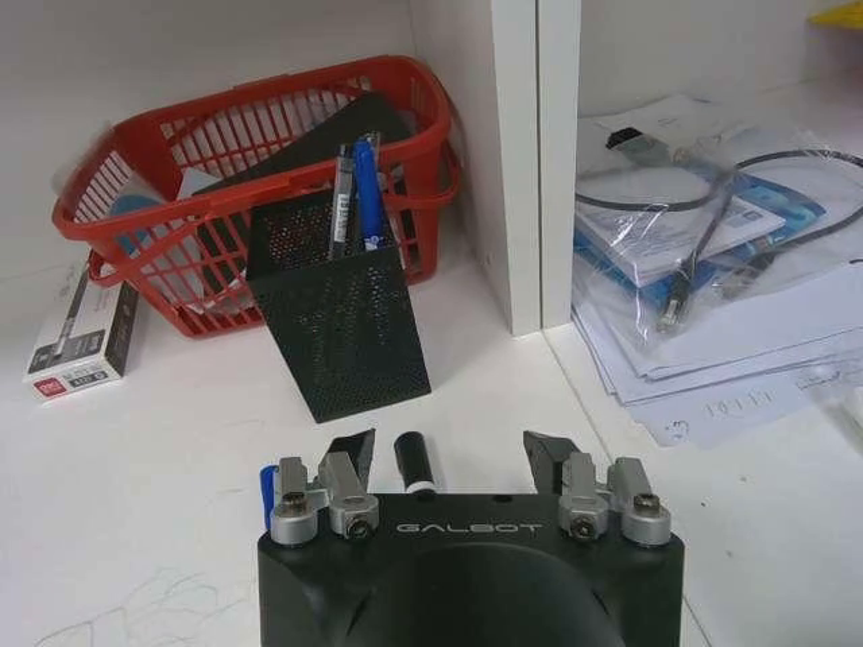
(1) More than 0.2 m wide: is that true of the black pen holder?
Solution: nope
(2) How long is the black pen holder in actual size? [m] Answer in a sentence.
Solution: I'd say 0.128 m.
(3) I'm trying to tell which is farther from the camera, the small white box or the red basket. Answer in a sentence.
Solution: I think the small white box.
